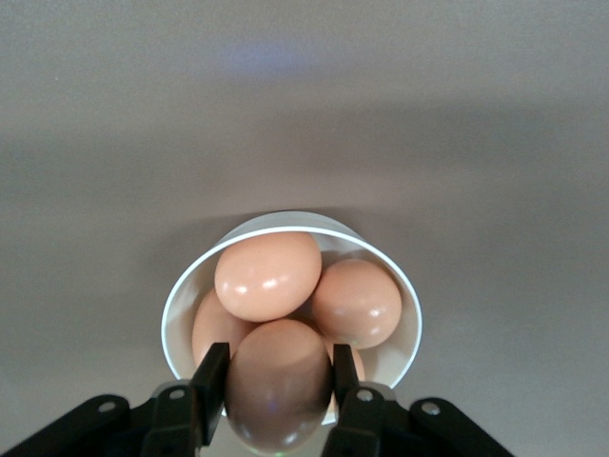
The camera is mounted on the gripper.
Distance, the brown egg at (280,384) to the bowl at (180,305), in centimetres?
approx 6.8 centimetres

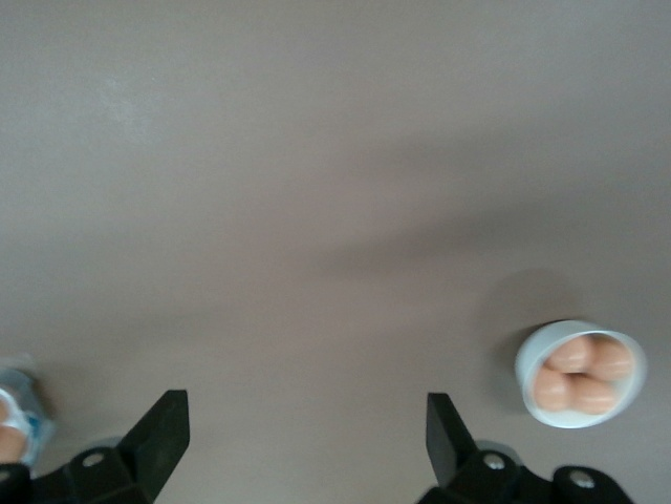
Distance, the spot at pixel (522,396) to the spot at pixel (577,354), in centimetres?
approx 10.0 centimetres

